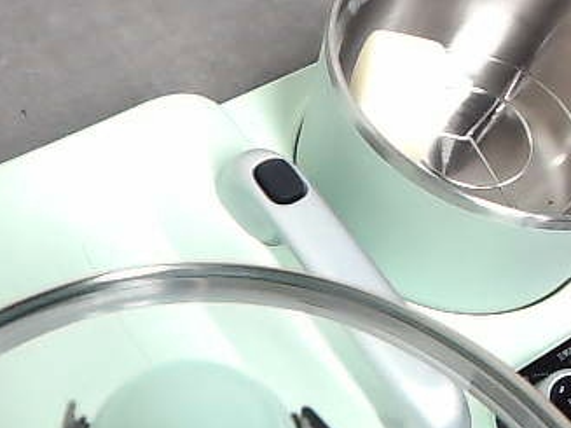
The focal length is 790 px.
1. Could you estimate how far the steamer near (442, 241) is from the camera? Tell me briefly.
13.0 in from the camera.
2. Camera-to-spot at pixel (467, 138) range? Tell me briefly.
16.2 in from the camera.
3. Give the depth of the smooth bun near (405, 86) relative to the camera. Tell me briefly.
It's 14.2 in away.
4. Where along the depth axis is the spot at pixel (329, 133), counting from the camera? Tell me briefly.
13.5 in, roughly.
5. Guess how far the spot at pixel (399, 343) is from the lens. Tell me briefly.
Close to 7.3 in.
